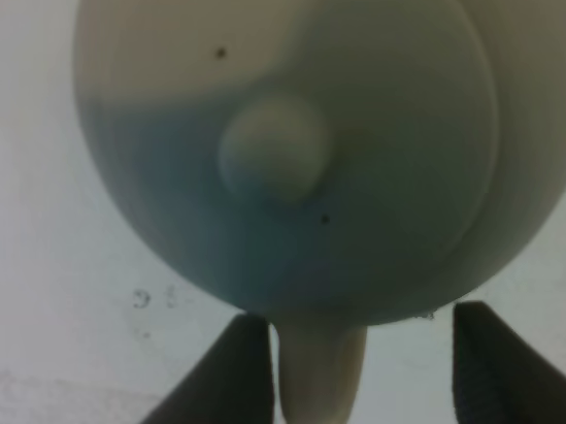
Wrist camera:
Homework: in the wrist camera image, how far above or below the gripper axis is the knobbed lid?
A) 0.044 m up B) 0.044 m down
A
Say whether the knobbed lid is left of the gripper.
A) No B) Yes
B
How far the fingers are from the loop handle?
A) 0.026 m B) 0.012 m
B
